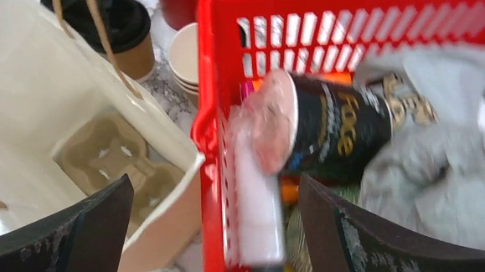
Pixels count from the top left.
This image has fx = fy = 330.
Depth-wise, along the approach, the paper bag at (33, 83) lies in front of the fingers by 0.183 m.
The approach-axis offset between the TCP and the red basket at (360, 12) is 0.212 m.
Centering the tool tip on the red basket calls for a sideways translation of 0.134 m to the right.
